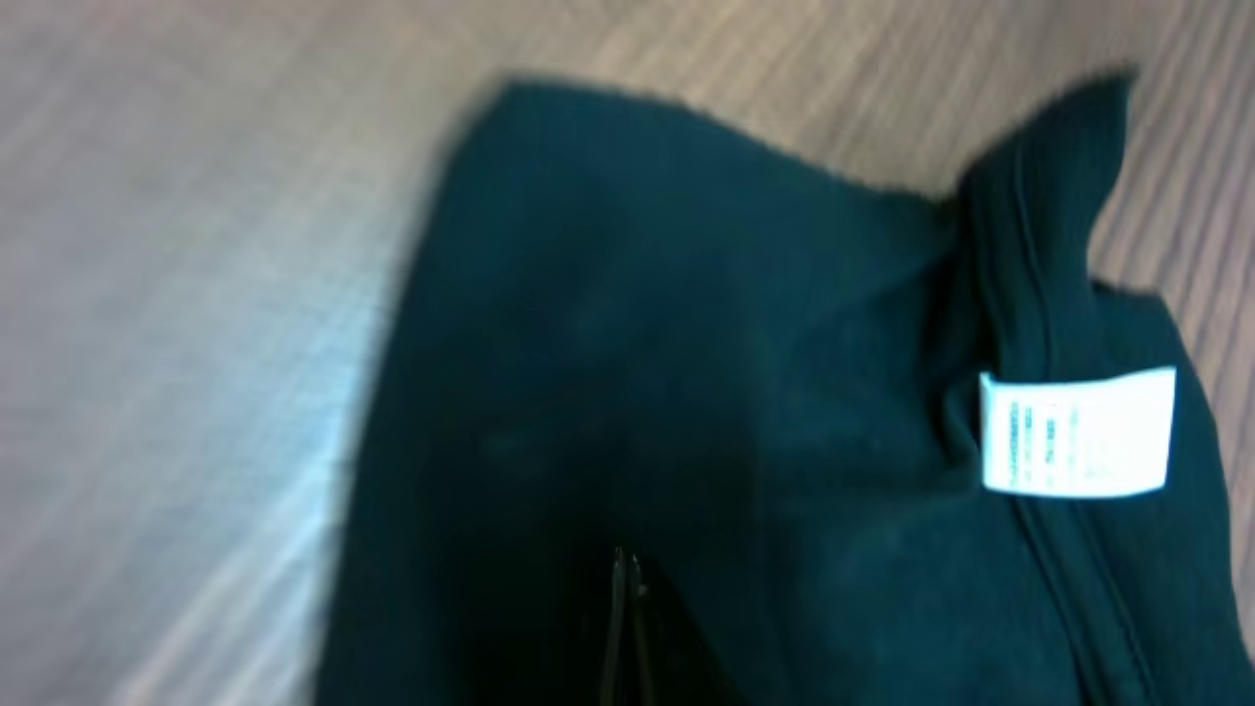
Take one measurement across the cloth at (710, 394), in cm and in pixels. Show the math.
Actual size ≈ 22.1 cm
Edges: (376, 398), (1201, 390)
Size in pixels = sqrt((1201 - 376)^2 + (398 - 390)^2) = 825 px
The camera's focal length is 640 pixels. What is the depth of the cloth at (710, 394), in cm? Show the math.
Depth = focal length * actual size / size in pixels = 640 * 22.1 / 825 = 17.1 cm
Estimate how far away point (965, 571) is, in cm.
14.6
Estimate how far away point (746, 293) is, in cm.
16.4
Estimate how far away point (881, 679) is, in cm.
13.9
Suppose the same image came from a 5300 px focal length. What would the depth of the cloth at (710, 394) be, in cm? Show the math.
Depth = focal length * actual size / size in pixels = 5300 * 22.1 / 825 = 142.0 cm
